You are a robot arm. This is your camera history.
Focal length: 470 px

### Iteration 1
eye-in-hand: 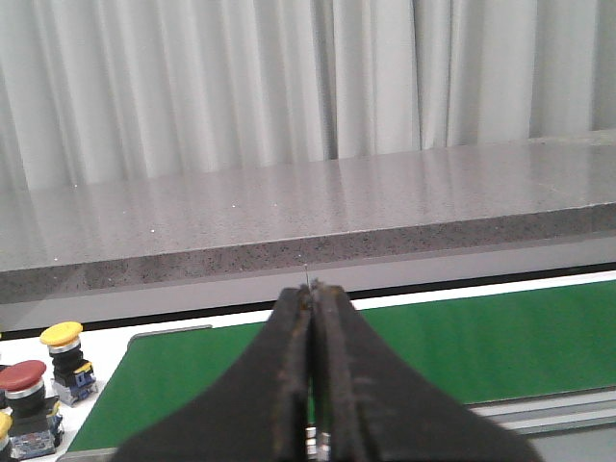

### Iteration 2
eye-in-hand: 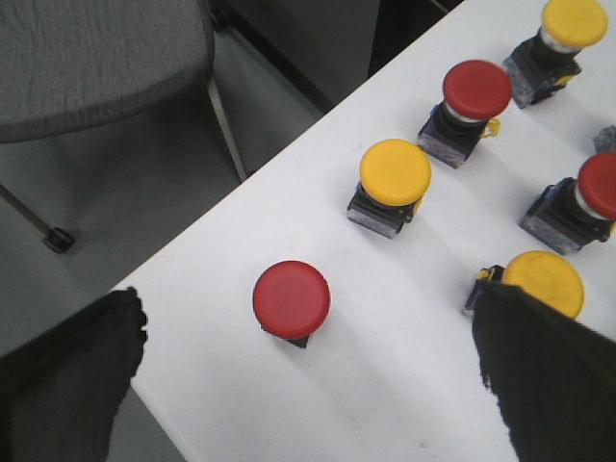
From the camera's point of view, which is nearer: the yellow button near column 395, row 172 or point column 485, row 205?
yellow button near column 395, row 172
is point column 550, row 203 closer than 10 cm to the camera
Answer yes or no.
no
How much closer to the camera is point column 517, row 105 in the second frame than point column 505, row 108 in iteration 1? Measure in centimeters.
72.2
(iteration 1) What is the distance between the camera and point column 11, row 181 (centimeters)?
107.7
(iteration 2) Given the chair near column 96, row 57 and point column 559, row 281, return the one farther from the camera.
chair near column 96, row 57
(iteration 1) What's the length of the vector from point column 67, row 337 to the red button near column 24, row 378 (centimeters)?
7.2
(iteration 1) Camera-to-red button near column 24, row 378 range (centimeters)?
38.9
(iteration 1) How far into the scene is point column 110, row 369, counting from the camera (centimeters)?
53.1
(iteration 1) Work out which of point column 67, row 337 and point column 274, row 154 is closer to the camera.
point column 67, row 337
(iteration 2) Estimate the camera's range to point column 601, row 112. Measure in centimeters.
34.2
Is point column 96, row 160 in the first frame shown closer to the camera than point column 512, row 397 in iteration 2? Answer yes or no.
no
